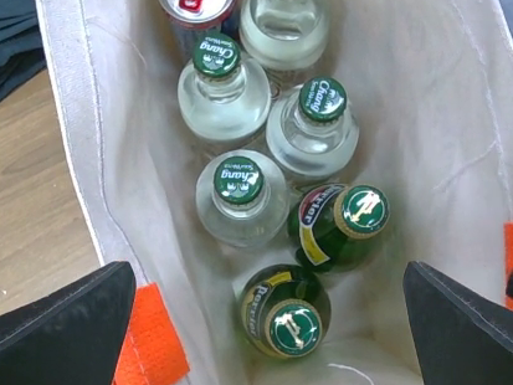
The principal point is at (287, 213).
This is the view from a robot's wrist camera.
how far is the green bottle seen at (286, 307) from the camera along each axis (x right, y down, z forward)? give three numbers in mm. [-1, 47, 242]
